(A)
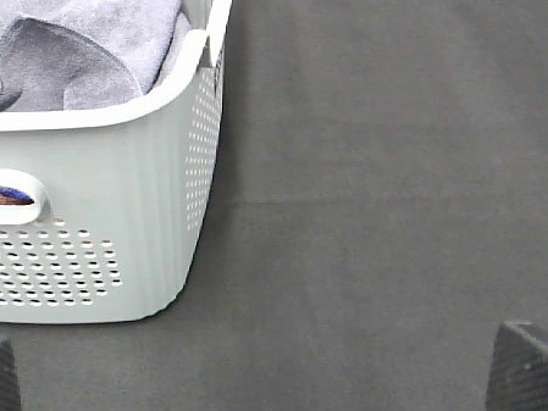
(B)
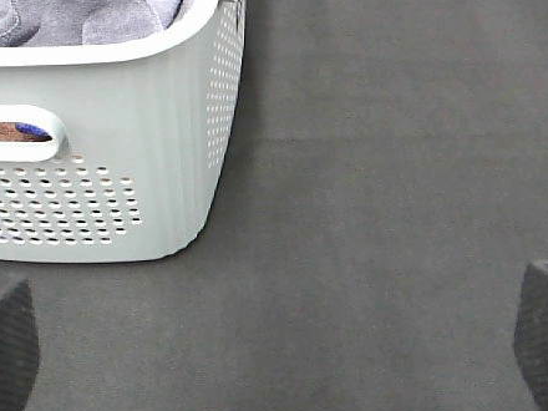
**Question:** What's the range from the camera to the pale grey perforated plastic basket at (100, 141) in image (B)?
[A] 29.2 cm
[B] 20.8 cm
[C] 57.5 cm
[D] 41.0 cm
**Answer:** A

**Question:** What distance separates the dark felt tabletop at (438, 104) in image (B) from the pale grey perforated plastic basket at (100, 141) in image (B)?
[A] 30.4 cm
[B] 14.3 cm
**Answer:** A

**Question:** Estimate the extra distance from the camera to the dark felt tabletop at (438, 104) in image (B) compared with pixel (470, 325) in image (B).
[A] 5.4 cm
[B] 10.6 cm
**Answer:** B

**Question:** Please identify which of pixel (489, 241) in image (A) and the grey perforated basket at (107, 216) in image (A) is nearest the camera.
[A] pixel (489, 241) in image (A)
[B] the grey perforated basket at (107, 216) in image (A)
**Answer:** B

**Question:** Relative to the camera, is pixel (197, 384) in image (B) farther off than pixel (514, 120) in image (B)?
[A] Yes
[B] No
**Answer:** B

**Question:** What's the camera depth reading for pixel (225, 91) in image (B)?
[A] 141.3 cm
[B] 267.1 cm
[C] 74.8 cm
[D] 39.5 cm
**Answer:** D

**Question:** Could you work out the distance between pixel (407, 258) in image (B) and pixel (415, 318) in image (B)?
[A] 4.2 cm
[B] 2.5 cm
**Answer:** A

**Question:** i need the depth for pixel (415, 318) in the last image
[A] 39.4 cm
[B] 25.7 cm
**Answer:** A

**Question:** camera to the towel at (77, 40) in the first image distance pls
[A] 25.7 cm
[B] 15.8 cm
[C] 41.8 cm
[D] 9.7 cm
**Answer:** C

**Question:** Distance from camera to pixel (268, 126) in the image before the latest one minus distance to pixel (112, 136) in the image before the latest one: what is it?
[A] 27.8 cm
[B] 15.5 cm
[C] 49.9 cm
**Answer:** A

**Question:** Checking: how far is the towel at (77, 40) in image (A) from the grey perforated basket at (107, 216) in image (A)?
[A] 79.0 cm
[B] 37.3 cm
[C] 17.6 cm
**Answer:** C

